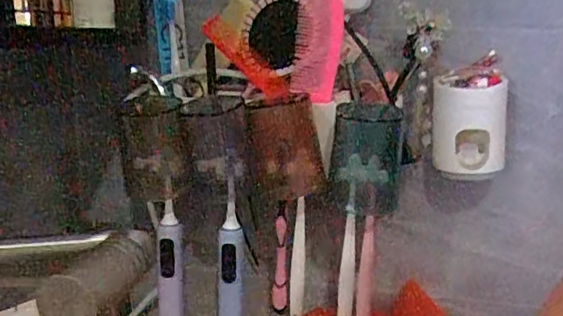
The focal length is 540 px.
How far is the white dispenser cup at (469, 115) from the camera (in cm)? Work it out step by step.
Edges: (491, 49), (491, 177)
Real span ≈ 13.0 cm
Span in the image = 177 − 49 = 128 px
Depth = focal length × real span ÷ span in the image = 540 × 13.0 ÷ 128 = 54.8 cm
